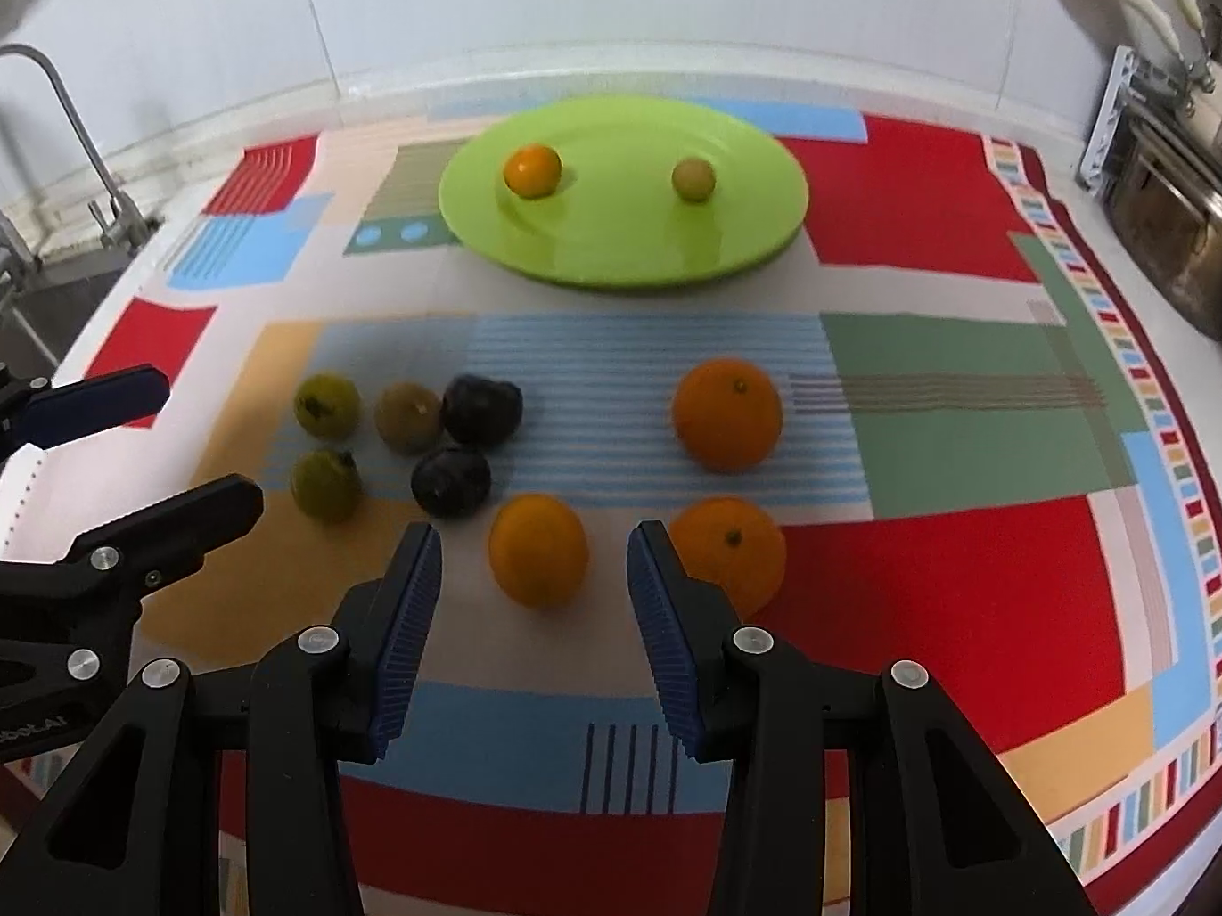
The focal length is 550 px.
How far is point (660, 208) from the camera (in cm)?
29.6
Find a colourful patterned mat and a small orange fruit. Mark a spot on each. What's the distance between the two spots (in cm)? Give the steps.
Colourful patterned mat: at (926, 399), depth ≈ 20.0 cm
Small orange fruit: at (533, 169), depth ≈ 29.7 cm
Gap in the image plane ≈ 21.9 cm
Depth gap = 29.7 - 20.0 = 9.7 cm
Total distance = √(gap in the image plane² + depth gap²) = √(21.9² + 9.7²) = 24.0 cm
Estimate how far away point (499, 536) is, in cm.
16.7
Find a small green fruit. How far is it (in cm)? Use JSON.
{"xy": [694, 179], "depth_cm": 28.2}
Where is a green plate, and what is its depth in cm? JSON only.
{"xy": [740, 240], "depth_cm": 25.6}
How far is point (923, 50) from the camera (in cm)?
29.4
